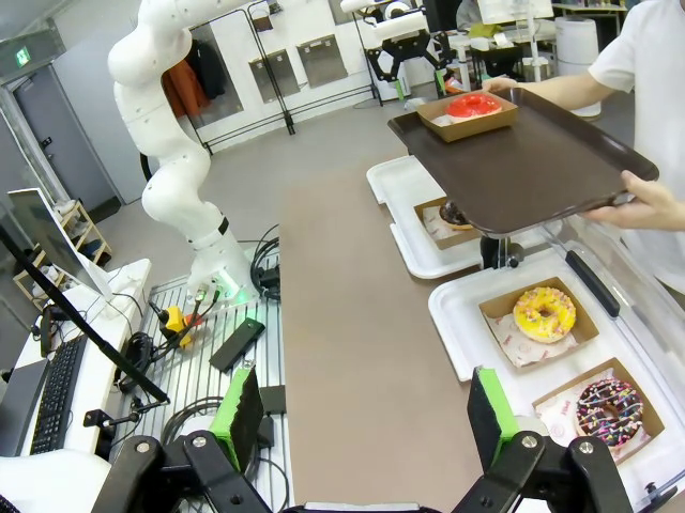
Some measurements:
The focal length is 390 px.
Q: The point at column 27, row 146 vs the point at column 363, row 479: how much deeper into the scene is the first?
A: Just about 2.29 m.
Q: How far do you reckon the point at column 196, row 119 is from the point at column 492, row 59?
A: It's about 3.12 m.
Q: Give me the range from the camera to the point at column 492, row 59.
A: The depth is 2.60 m.
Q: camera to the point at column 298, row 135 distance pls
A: Maybe 3.80 m.
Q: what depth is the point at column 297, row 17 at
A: 3.41 m, roughly.
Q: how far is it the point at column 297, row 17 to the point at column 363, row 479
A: I get 4.12 m.
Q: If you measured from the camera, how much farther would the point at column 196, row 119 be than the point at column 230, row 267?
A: It's 2.96 m deeper.
